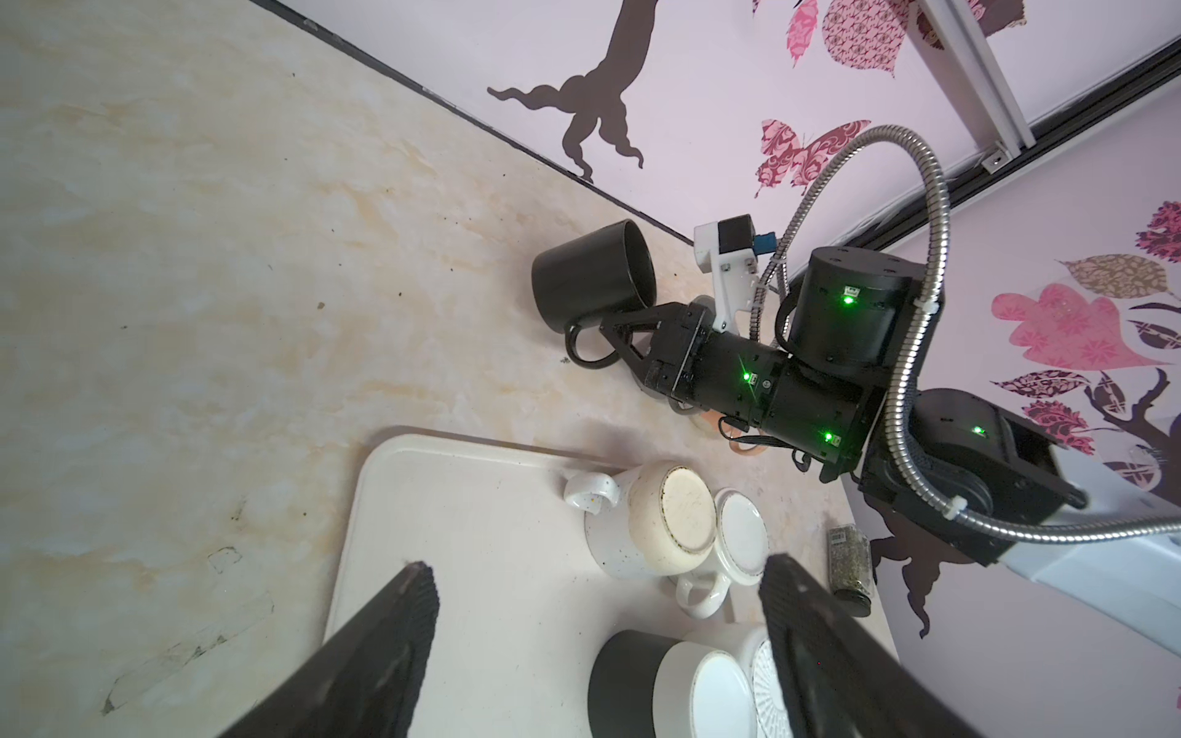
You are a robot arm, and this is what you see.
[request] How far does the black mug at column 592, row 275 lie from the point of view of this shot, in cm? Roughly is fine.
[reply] 37 cm.
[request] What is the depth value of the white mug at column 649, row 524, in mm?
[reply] 329 mm.
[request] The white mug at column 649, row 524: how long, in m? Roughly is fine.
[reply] 0.12 m.
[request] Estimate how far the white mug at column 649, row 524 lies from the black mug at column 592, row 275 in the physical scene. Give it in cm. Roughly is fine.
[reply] 20 cm.
